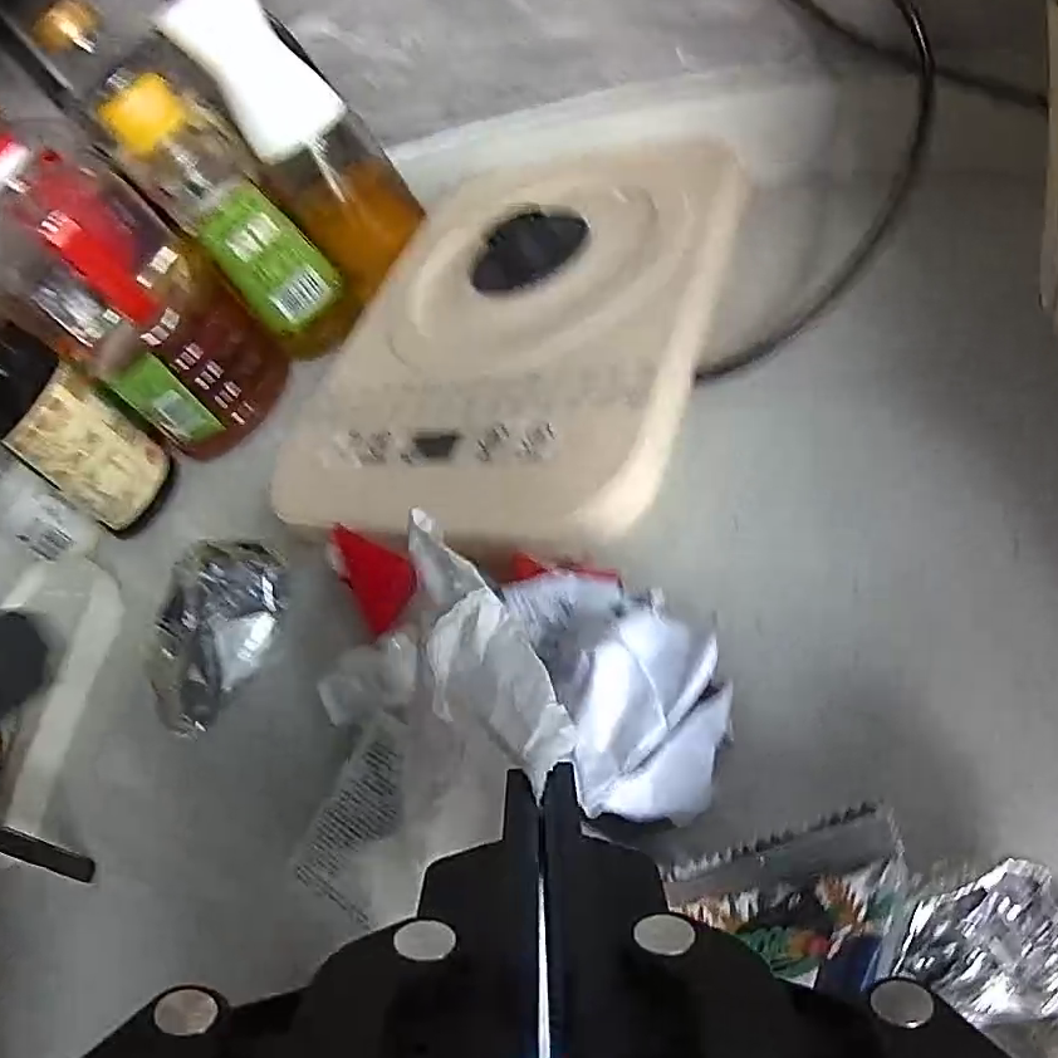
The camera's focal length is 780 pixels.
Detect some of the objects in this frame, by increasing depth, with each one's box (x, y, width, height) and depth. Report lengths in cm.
1. crumpled silver foil: [148, 542, 140, 192]; 27.3 cm
2. beige kitchen scale: [271, 141, 479, 407]; 27.5 cm
3. yellow-capped bottle: [97, 72, 262, 286]; 31.3 cm

